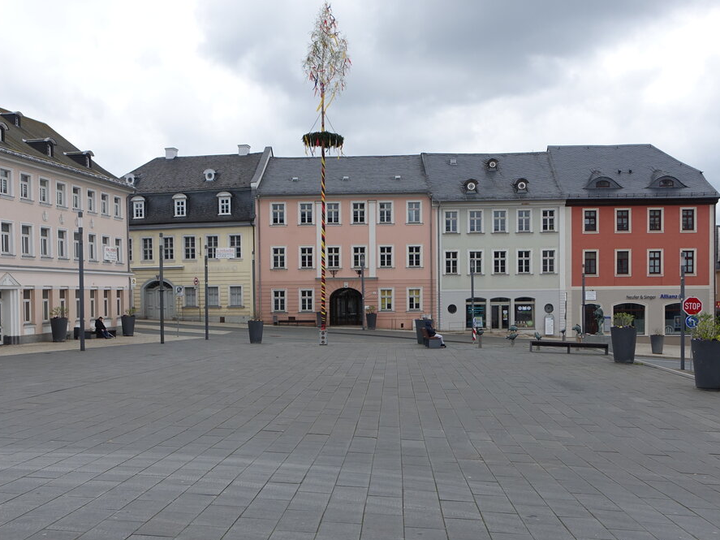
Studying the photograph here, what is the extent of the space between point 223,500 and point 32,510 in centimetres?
146

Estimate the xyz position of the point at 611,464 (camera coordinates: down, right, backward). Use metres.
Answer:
(2.09, 2.71, -7.90)

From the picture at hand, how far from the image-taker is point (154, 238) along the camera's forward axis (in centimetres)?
5595

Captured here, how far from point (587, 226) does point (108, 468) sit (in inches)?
1991

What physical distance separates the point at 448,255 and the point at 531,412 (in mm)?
42680

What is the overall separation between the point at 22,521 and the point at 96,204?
40.2 meters

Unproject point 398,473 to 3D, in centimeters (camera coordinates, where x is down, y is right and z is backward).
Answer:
(201, 39, -718)

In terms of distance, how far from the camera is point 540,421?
1061 centimetres

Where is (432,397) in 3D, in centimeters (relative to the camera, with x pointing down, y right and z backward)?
(230, 130, -1316)

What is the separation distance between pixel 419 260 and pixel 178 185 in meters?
19.6

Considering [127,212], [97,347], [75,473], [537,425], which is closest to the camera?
[75,473]

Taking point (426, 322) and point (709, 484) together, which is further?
point (426, 322)

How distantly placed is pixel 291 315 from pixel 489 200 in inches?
653

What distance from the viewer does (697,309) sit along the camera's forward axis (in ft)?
69.4

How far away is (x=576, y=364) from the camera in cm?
2133

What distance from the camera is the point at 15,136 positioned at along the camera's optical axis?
37.2 meters

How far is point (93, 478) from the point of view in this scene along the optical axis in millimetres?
6551

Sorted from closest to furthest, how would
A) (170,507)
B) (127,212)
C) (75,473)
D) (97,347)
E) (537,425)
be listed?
1. (170,507)
2. (75,473)
3. (537,425)
4. (97,347)
5. (127,212)

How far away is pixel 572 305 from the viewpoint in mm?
53285

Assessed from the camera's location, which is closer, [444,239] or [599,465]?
[599,465]

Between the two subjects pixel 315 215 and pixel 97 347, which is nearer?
pixel 97 347

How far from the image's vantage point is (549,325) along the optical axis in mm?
47745

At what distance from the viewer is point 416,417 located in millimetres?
10807
